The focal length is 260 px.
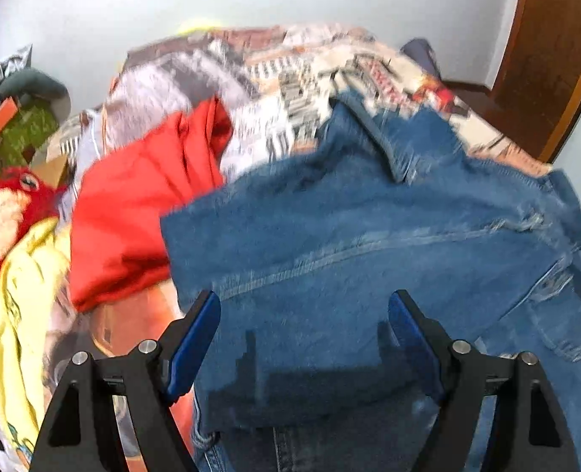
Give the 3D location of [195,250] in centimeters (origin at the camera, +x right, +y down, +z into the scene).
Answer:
(-8.3, 1.3, 21.8)

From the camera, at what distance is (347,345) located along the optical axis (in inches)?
5.90

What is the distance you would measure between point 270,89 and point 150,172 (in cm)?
28.4

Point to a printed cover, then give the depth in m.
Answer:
(282,80), 0.445 m

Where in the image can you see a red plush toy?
(3, 216)

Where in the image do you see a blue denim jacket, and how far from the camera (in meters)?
(367,241), 0.196 meters

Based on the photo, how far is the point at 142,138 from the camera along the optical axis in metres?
0.342

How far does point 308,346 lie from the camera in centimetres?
15.5

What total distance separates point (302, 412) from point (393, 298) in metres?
0.093

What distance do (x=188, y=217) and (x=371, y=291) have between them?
173 millimetres

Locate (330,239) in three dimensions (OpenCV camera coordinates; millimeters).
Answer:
(31, 3, 202)

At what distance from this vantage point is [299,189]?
9.30 inches

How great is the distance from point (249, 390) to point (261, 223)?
5.31 inches

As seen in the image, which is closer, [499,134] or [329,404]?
[329,404]

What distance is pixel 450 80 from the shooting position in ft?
4.536

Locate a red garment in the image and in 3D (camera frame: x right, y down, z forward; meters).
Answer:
(134, 207), at (-0.187, -0.032, 0.268)

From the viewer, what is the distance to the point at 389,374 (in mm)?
134

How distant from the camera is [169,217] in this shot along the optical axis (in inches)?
9.19

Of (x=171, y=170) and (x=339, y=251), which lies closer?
(x=339, y=251)

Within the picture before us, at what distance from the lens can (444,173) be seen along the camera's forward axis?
0.835 ft

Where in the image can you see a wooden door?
(557, 38)

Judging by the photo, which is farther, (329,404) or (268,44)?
(268,44)
